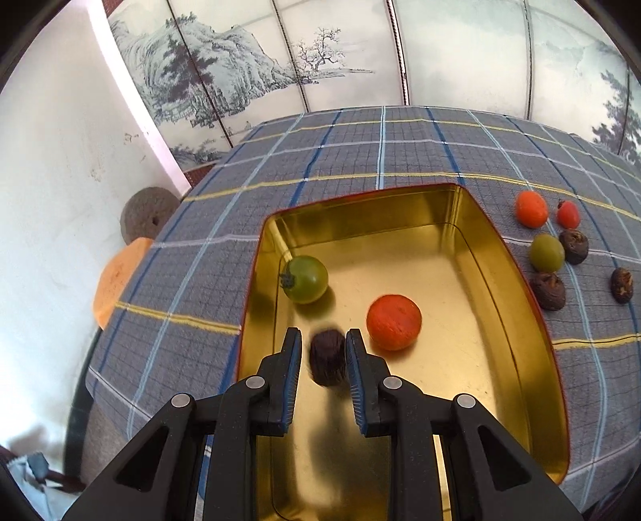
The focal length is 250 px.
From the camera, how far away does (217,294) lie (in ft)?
0.757

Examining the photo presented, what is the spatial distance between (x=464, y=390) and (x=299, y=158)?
1.237ft

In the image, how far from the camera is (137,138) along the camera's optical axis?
1078 mm

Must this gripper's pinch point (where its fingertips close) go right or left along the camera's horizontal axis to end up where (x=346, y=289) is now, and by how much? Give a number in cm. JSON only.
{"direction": "right", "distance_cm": 2.1}

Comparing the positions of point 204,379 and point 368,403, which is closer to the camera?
point 368,403

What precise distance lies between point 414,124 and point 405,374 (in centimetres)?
43.2

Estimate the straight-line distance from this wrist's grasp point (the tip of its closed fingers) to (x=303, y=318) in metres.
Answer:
0.064

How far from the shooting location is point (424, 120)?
38.8cm

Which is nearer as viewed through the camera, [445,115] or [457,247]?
[457,247]

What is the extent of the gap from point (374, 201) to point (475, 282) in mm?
108

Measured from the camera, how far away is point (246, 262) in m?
0.249

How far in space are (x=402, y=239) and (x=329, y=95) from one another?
951 mm

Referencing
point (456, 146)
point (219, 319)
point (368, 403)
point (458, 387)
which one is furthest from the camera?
point (456, 146)

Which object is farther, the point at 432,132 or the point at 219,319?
the point at 432,132

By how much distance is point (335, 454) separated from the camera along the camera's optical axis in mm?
125

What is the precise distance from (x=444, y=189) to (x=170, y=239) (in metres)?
0.364

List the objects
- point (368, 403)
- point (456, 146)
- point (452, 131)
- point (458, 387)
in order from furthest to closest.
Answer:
point (452, 131)
point (456, 146)
point (458, 387)
point (368, 403)

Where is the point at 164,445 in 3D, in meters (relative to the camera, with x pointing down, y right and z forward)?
(0.048, -0.043, 0.044)

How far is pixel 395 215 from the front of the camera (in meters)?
0.207

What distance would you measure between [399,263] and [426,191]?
0.217ft

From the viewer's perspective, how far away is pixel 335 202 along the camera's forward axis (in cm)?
19.8

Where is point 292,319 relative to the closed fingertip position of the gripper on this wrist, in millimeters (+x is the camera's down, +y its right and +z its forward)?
(4, -23, 64)

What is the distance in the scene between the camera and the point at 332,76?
765mm

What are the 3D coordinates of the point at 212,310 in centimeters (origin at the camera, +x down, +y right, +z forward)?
(3.8, -10.5, 21.9)

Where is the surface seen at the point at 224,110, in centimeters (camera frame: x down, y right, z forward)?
(-84.6, -51.0, 101.7)

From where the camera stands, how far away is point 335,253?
224 mm

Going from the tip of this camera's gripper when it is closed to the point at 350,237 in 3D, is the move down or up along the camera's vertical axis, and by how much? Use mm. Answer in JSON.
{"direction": "up", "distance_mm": 66}
